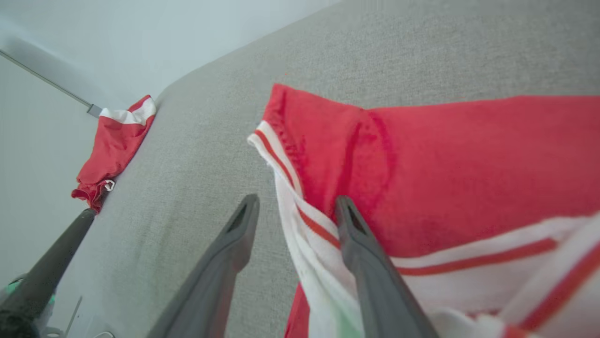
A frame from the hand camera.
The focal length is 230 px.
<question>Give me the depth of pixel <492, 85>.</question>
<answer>approx. 135 millimetres</answer>
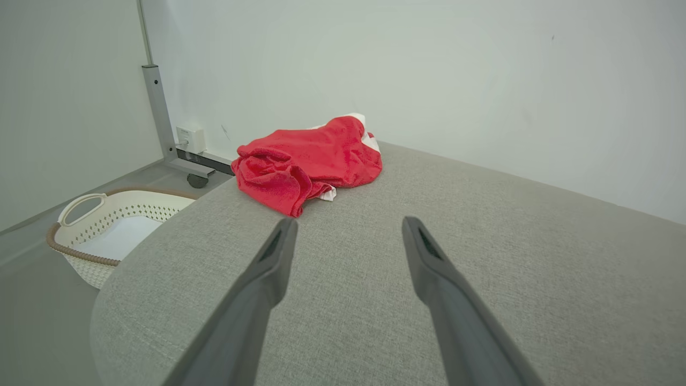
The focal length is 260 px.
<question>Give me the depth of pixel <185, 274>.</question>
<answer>approx. 229 millimetres</answer>
